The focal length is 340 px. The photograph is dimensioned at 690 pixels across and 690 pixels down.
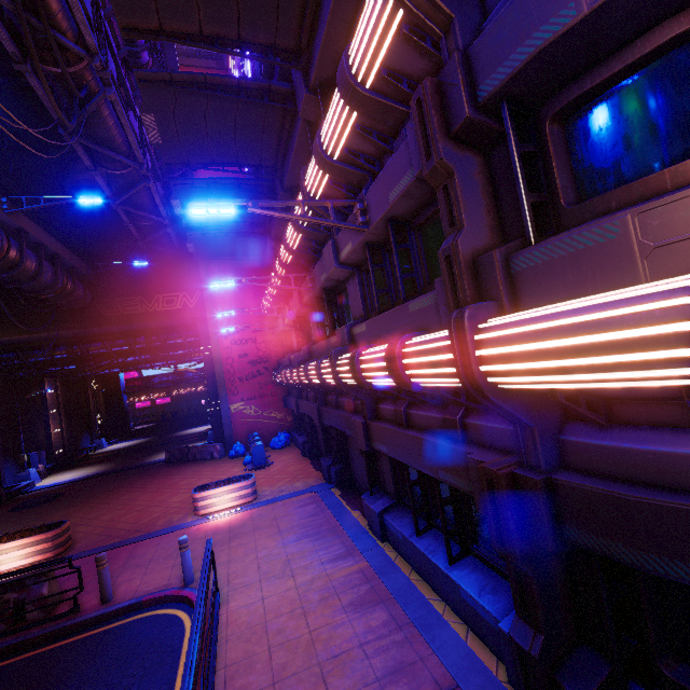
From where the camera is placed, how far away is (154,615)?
7.52 meters

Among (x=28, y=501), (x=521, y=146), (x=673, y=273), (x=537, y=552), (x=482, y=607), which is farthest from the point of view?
(x=28, y=501)

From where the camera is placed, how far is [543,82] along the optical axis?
11.3 ft

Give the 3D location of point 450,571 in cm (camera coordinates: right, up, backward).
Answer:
(181, -391, -594)

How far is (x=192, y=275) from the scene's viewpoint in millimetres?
23859

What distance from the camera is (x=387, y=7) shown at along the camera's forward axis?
4.31m

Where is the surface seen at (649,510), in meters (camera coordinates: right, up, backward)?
(2.54, -1.38, -2.87)

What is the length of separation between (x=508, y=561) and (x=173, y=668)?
6.10m

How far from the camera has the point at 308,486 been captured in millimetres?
13414

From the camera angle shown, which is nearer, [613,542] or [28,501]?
[613,542]

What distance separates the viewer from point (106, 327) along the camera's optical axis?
21.9 metres

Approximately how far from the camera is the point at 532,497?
12.1 ft

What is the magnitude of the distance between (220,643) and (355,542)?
3563 mm

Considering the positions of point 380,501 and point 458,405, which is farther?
point 380,501

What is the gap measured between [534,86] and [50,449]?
36.8 metres

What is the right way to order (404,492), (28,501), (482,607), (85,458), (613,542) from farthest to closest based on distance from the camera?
(85,458) > (28,501) > (404,492) > (482,607) > (613,542)

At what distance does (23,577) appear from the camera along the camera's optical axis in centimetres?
798

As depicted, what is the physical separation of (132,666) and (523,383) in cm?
824

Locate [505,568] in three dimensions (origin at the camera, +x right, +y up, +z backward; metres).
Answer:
(2.51, -3.51, -5.41)

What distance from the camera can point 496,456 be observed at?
4465 mm

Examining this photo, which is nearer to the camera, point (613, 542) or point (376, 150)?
point (613, 542)

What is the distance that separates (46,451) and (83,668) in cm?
2855

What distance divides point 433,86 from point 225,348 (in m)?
20.3
